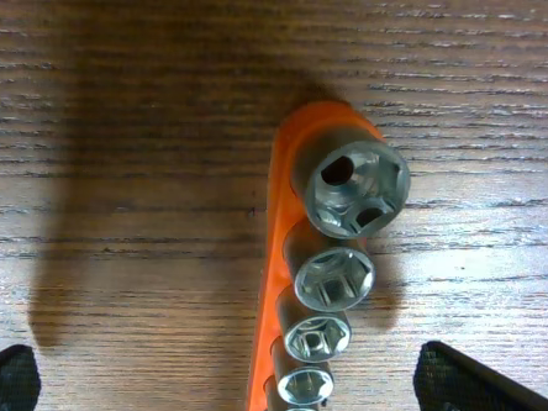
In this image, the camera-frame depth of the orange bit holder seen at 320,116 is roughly 0.067 m.
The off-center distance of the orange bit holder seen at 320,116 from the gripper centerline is 0.016 m to the right.
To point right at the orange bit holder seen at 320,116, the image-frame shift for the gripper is up.
